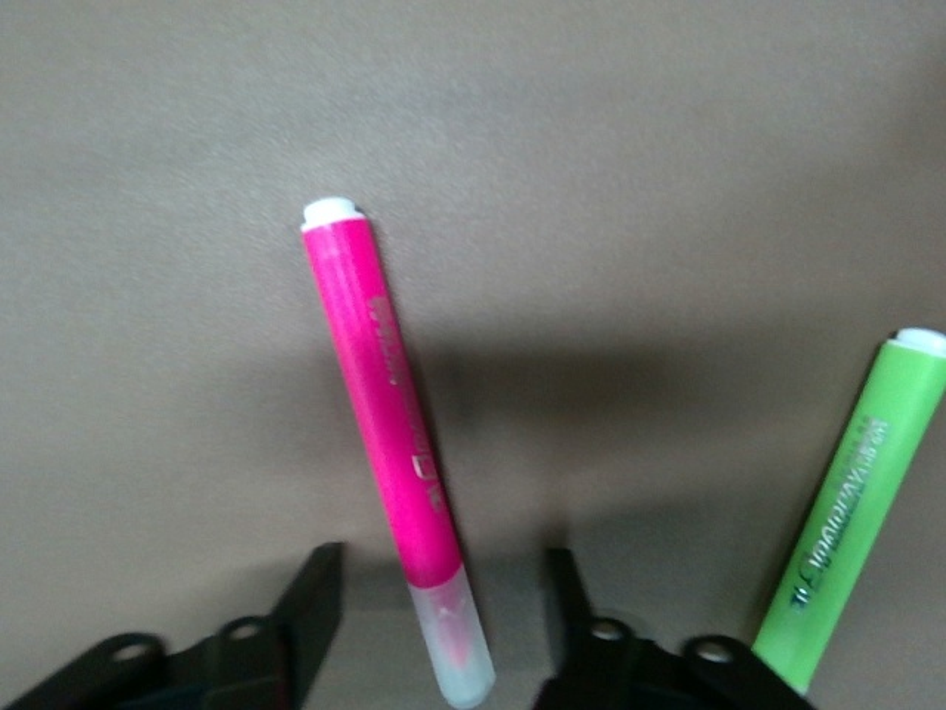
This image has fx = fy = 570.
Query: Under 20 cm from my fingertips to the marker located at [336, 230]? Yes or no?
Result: yes
